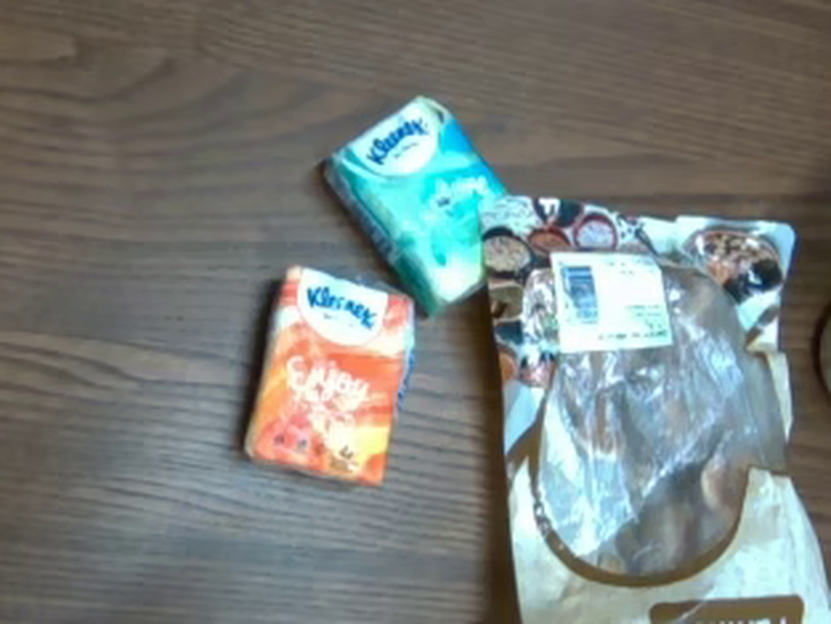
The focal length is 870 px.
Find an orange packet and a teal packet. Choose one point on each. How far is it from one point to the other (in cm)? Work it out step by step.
Orange packet: pixel (341, 349), depth ≈ 31.9 cm
Teal packet: pixel (415, 184), depth ≈ 33.8 cm
Gap across the image ≈ 7.2 cm
Depth gap = 33.8 − 31.9 = 1.9 cm
Total distance = √(gap across the image² + depth gap²) = √(7.2² + 1.9²) = 7.4 cm
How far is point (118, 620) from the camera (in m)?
0.319
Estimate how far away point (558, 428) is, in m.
0.336
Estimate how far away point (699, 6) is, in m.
0.416
